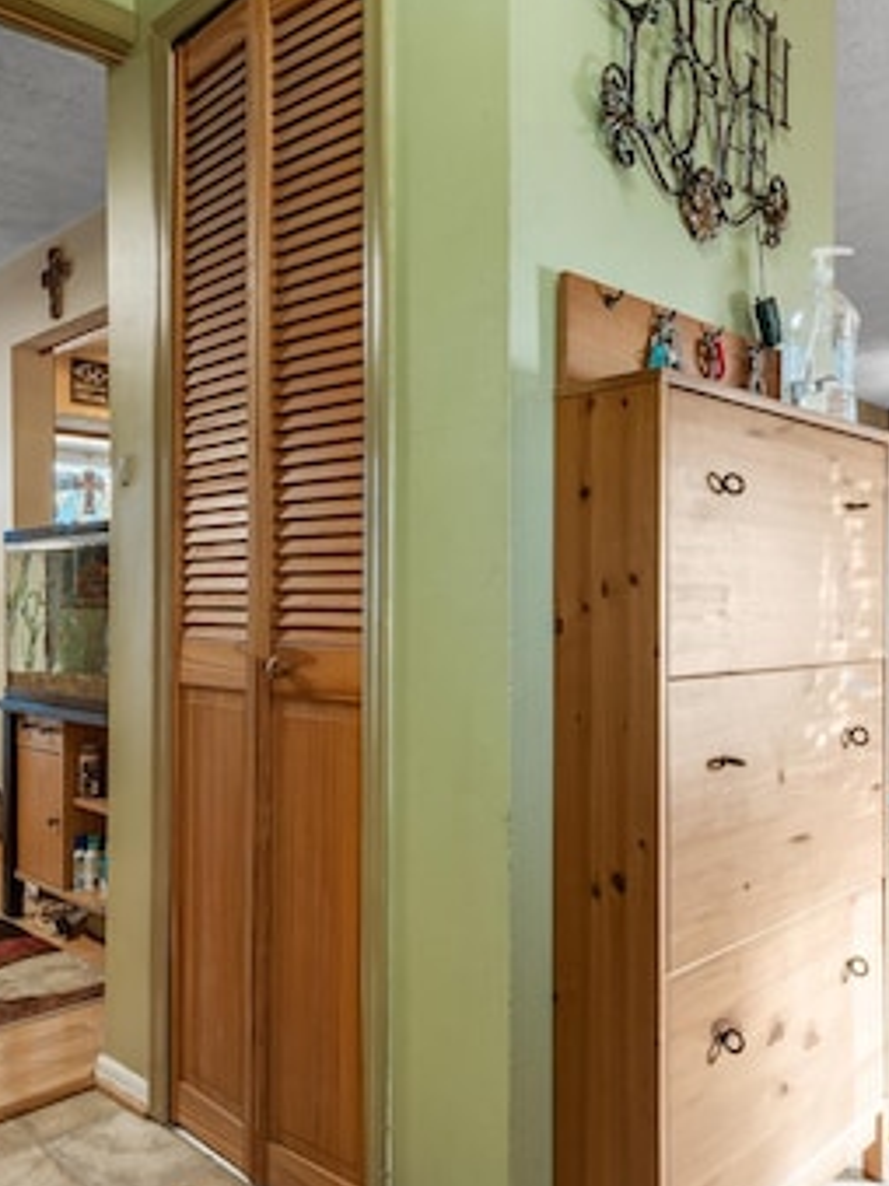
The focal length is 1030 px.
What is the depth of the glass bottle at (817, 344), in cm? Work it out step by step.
Endpoints: (826, 245), (819, 414)
True span ≈ 31.7 cm
Span in pixels = √((826 − 819)² + (414 − 245)²) = 169 px
Depth = focal length × true span / span in pixels = 1030 × 31.7 / 169 = 193.2 cm
